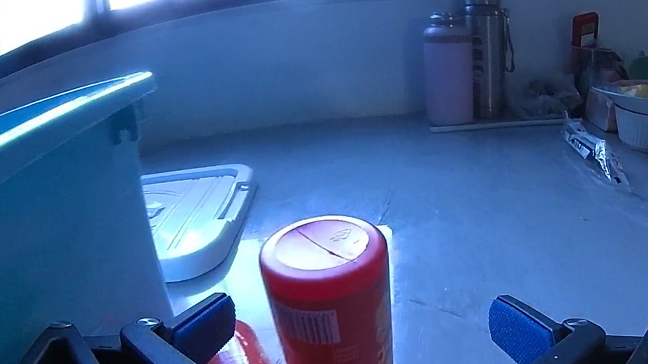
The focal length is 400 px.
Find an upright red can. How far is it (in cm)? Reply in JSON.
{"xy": [330, 308], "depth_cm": 14.0}
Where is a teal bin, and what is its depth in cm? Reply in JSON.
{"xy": [43, 206], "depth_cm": 9.4}
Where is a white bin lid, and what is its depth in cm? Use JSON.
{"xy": [198, 217], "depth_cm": 38.4}
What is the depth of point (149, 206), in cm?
41.6
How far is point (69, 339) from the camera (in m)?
0.073
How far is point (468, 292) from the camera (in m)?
0.282
